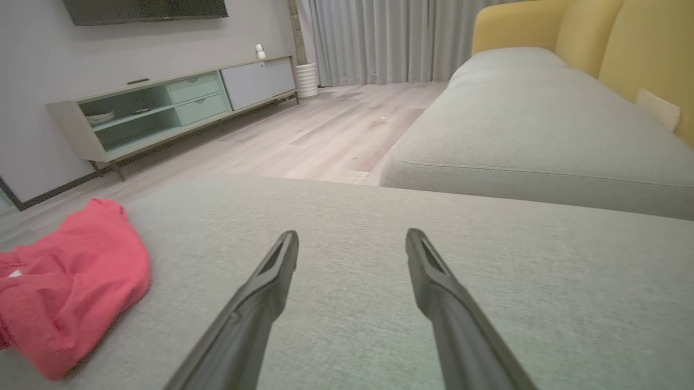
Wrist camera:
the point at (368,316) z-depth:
189 mm
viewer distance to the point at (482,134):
529 mm
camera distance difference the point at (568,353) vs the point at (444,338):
80 mm
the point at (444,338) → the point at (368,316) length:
126 mm
